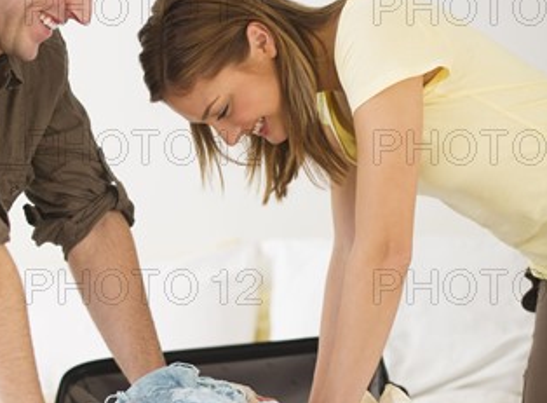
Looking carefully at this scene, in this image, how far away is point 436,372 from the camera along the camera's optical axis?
2.50 meters

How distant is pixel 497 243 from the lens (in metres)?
2.71

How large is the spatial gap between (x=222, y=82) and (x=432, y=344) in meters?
0.99

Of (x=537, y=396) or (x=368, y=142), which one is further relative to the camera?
(x=537, y=396)

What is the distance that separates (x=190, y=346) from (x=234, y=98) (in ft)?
3.11

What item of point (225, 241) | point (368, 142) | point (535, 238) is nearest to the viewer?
point (368, 142)

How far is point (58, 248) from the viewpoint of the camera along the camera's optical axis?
123 inches

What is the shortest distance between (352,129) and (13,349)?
0.69 metres

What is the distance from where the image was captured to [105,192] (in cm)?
200

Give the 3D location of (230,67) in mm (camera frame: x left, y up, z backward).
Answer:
(61, 190, -1770)

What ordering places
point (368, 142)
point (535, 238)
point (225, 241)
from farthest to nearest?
point (225, 241), point (535, 238), point (368, 142)

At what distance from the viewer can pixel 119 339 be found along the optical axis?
6.45 feet

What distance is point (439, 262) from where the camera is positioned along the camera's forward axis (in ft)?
8.80

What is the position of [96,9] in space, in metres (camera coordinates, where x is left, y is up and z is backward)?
(0.44, 0.47, -3.07)

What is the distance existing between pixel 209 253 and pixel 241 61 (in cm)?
110

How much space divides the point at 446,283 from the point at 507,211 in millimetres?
730

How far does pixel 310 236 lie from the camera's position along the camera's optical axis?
3114mm

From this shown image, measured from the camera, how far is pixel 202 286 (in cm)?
271

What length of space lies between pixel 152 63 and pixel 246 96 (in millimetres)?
143

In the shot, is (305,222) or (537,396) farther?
(305,222)

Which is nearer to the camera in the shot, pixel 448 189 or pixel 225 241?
pixel 448 189

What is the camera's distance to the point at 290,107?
1810 millimetres

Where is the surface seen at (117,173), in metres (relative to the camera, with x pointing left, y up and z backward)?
(0.39, 0.07, -3.09)
